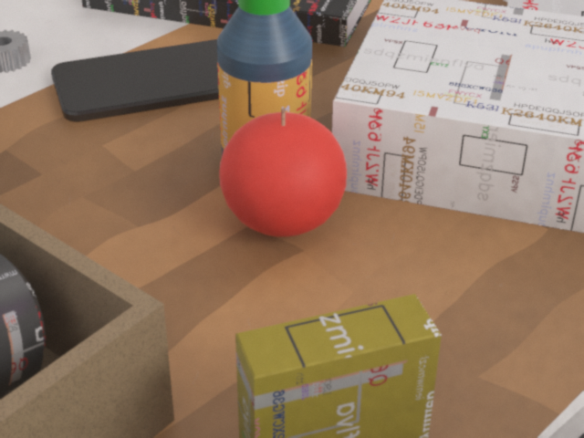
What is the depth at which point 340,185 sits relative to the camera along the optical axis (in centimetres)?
58.6

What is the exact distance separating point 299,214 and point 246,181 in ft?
0.114

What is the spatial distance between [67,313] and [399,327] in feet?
0.540

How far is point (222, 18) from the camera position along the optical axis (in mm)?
811

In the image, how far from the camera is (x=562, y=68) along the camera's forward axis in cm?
63.9

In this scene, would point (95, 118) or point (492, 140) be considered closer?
point (492, 140)

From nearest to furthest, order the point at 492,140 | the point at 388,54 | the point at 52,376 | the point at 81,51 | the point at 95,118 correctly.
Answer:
the point at 52,376, the point at 492,140, the point at 388,54, the point at 95,118, the point at 81,51

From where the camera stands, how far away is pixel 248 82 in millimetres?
608

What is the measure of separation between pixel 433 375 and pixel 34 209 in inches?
11.58

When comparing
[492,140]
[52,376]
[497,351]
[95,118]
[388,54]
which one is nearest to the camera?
[52,376]

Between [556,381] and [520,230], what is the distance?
4.80 inches

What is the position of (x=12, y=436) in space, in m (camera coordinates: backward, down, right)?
(-0.408, 0.085, -0.109)

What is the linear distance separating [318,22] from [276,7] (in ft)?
0.649

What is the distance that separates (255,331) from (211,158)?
0.262 m

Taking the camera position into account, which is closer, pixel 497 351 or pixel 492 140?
pixel 497 351

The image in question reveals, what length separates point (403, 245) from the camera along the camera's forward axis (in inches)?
23.79

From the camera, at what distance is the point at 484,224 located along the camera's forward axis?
0.620m

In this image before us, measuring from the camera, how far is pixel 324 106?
0.726 meters

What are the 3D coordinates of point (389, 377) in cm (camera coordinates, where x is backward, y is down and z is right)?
(-43.5, 6.6, 4.1)

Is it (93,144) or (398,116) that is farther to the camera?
(93,144)

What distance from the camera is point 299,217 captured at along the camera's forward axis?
0.577 metres

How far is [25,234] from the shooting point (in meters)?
0.491

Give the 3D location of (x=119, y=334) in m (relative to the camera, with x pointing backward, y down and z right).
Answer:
(-0.437, 0.048, -0.073)
